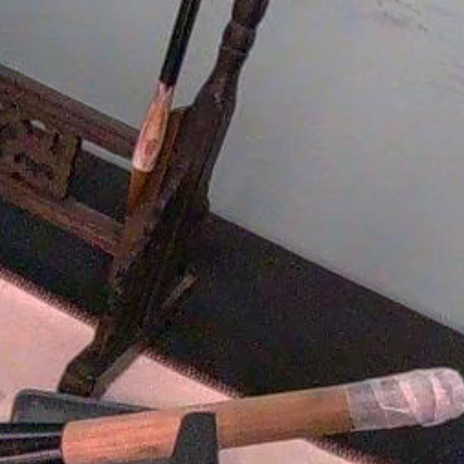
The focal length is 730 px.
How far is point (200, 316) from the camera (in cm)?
39.0
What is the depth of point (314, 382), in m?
0.375
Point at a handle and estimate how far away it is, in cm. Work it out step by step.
Position in the image: (426, 398)
Edges: (261, 397), (267, 441)
Apparent size = sqrt((267 - 261)^2 + (441 - 397)^2) = 44 px
True size ≈ 1.2 cm
Depth = focal length * true size / apparent size = 730 * 1.2 / 44 = 19.9 cm
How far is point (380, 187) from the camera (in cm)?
46.0
